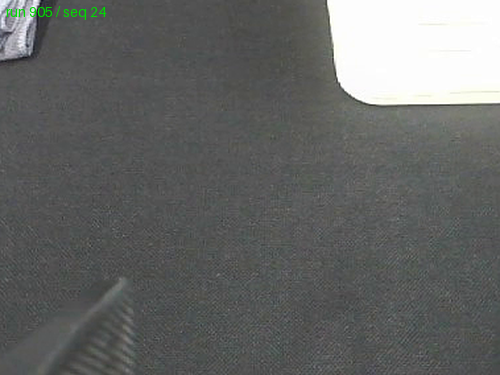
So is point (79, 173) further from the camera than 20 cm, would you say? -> yes
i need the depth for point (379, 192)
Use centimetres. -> 43.3
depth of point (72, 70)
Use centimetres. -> 50.9
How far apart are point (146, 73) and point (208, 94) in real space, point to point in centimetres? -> 5.3
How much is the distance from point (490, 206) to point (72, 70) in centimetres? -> 31.8
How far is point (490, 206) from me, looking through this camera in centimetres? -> 42.3
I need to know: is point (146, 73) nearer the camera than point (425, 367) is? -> no
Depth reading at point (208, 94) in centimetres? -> 49.1
